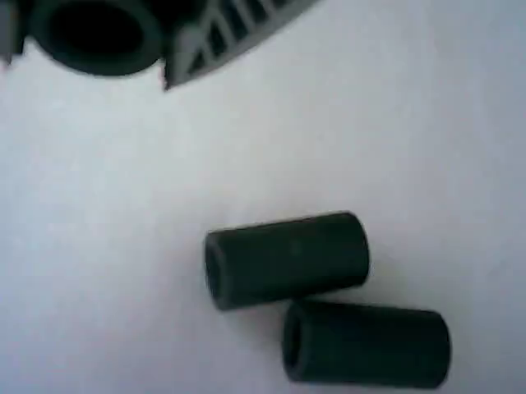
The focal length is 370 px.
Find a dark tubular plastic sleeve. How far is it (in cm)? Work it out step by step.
Pixel: (258, 264)
Opposite edges: (206, 273), (367, 246)
Span in pixels = √((367 - 206)² + (273 - 246)²) = 163 px
Actual span ≈ 8.8 cm
Depth = focal length × actual span / span in pixels = 370 × 8.8 / 163 = 20.0 cm
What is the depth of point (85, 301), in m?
0.239
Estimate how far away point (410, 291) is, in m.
0.219
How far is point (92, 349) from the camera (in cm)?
24.6
